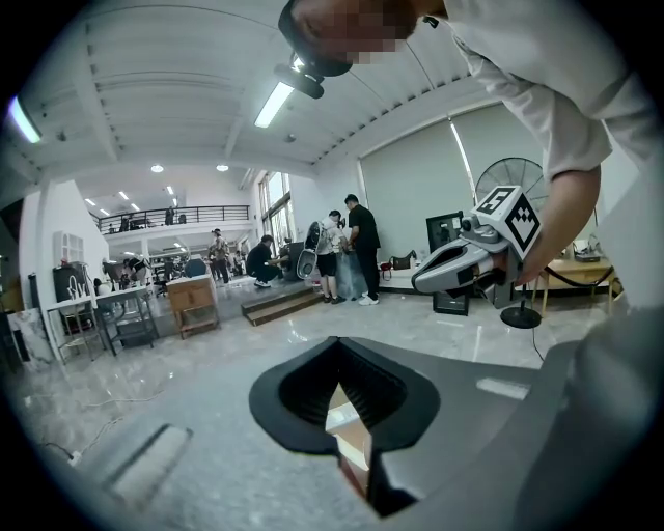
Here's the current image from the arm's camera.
Need the farther of the spot at <409, 178> and the spot at <261, 160> from the camera. Reply in plain English.
Of the spot at <409, 178> and the spot at <261, 160>, the one sitting further away is the spot at <261, 160>.
Estimate how far the spot at <465, 155> lies from the spot at <213, 195> in the physical scene. Reply in plain English.
The real-world distance between the spot at <213, 195> and the spot at <465, 155> is approximately 6.57 m.
Estimate the camera's range to the spot at <465, 155>. Reply in plain English.
The range from the camera to the spot at <465, 155> is 1.52 m.
Give me the range from the camera to the spot at <324, 244>. Reply in plain English.
The z-distance from the camera to the spot at <324, 244> is 2.40 m.
Give me the range from the camera to the spot at <335, 305>. Reply in plain English.
From the viewpoint of this photo, the spot at <335, 305> is 2.43 m away.
How much farther off is the spot at <213, 195> than the spot at <197, 283>? Reply in plain English.
Taking the spot at <197, 283> as the reference, the spot at <213, 195> is farther away by 2.59 m.
